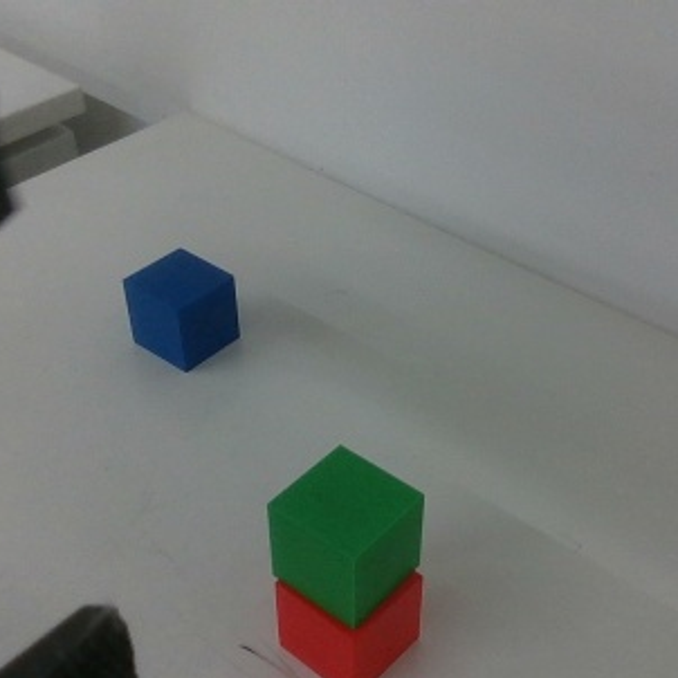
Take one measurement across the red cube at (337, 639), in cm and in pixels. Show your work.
True span ≈ 6.9 cm
Endpoints: (281, 643), (418, 634)
Span in pixels = √((418 - 281)² + (643 - 634)²) = 137 px
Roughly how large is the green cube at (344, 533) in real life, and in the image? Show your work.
True span ≈ 7.0 cm
Endpoints: (293, 585), (398, 480)
Span in pixels = √((398 - 293)² + (585 - 480)²) = 148 px
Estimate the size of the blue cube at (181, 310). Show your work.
True span ≈ 7.6 cm
Endpoints: (133, 336), (232, 283)
Span in pixels = √((232 - 133)² + (336 - 283)²) = 112 px
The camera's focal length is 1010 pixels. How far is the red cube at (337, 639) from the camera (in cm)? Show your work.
Distance = focal length · true span / span in pixels = 1010 · 6.9 / 137 = 50.9 cm
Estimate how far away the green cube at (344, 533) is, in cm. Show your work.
Distance = focal length · true span / span in pixels = 1010 · 7.0 / 148 = 47.8 cm
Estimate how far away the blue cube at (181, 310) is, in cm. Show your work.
Distance = focal length · true span / span in pixels = 1010 · 7.6 / 112 = 68.5 cm
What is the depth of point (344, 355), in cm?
68.1
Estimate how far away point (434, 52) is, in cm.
71.4
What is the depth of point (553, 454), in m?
0.620
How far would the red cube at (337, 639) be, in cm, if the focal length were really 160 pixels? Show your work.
Distance = focal length · true span / span in pixels = 160 · 6.9 / 137 = 8.1 cm
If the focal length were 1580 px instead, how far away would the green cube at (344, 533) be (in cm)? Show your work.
Distance = focal length · true span / span in pixels = 1580 · 7.0 / 148 = 74.7 cm
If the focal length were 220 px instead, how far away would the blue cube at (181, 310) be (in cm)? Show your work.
Distance = focal length · true span / span in pixels = 220 · 7.6 / 112 = 14.9 cm
